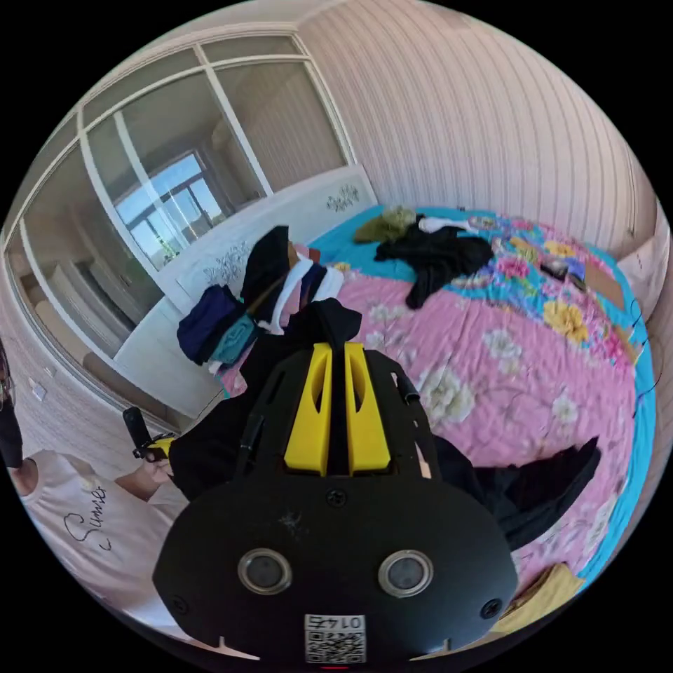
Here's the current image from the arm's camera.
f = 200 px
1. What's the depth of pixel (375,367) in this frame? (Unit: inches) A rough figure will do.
It's 4 in away.
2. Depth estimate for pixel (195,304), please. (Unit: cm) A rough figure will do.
Looks like 95 cm.
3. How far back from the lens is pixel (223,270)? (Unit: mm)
1001 mm, roughly.
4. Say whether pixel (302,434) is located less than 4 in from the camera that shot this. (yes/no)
Yes
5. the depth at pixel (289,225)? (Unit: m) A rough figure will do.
I'd estimate 1.16 m.
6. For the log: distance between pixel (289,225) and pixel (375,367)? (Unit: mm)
They're about 1382 mm apart.
